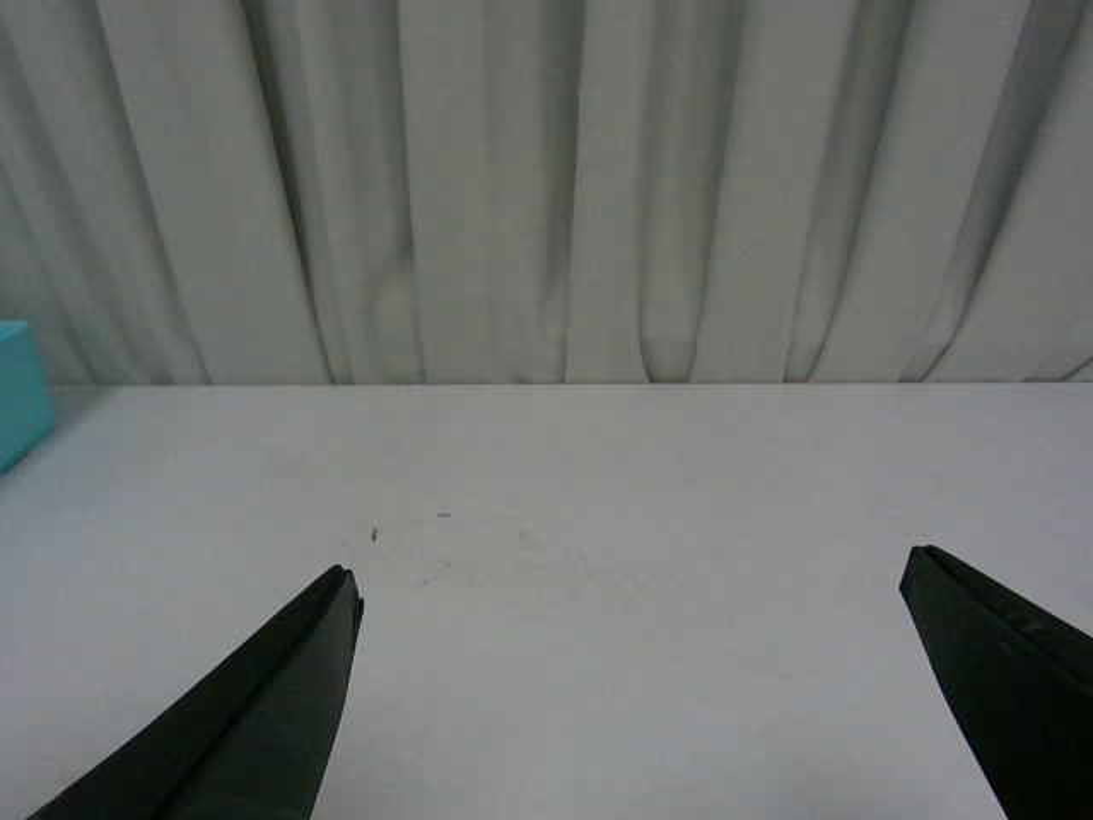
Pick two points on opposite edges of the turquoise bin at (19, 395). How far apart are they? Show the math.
Actual span ≈ 11.0 cm
Opposite edges: (28, 325), (28, 451)
Apparent span = 451 - 325 = 126 px
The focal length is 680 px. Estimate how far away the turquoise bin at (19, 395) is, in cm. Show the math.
Depth = focal length × actual span / apparent span = 680 × 11.0 / 126 = 59.4 cm
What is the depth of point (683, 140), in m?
0.55
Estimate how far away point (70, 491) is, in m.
0.55
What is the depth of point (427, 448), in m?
0.61
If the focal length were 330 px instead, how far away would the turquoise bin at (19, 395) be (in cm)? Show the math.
Depth = focal length × actual span / apparent span = 330 × 11.0 / 126 = 28.8 cm
